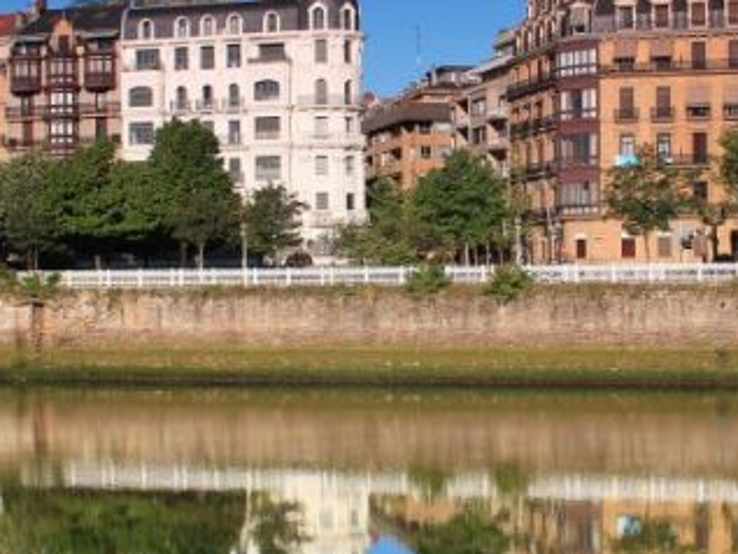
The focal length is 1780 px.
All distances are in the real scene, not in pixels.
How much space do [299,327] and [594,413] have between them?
64.3 feet

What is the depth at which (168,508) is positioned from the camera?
41.4 meters

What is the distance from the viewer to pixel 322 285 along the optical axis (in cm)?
7609

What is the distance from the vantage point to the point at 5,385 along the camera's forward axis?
7336 cm

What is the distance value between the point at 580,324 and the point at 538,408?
11991 millimetres

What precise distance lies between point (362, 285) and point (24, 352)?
14960 millimetres

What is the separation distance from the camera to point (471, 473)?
1783 inches

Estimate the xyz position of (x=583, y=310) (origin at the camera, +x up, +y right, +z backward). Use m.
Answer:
(-1.36, 8.66, -71.92)

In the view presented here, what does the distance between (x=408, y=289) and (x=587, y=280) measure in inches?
294

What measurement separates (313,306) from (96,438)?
22289mm

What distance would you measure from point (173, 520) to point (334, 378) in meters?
31.2

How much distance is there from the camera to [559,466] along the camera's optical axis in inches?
1817

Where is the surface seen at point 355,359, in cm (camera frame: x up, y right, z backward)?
(-337, -57, -7272)

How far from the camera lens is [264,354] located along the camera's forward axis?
74.3 metres

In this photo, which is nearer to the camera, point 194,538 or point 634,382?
point 194,538

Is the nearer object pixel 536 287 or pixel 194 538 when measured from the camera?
pixel 194 538

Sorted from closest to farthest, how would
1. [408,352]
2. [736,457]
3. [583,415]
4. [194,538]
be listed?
[194,538]
[736,457]
[583,415]
[408,352]

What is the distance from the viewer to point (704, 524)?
3795 cm

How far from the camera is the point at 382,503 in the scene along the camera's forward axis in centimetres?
4134

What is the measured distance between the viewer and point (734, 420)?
55.7 meters

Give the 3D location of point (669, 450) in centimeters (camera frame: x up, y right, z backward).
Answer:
(-477, 826, -4879)

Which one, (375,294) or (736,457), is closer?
(736,457)

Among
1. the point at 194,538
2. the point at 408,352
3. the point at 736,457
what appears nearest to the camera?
the point at 194,538
